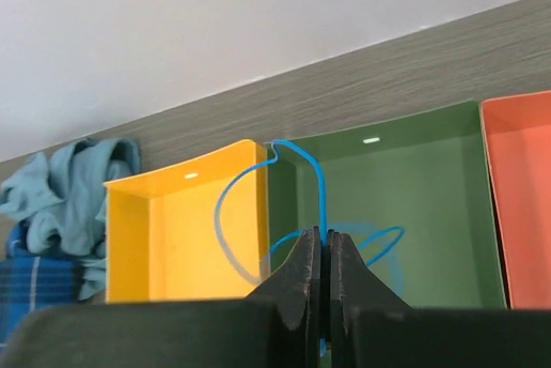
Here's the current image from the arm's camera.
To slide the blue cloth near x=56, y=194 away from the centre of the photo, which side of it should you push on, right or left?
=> Right.
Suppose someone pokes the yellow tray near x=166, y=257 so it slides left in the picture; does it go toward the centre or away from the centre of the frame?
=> Away from the centre.
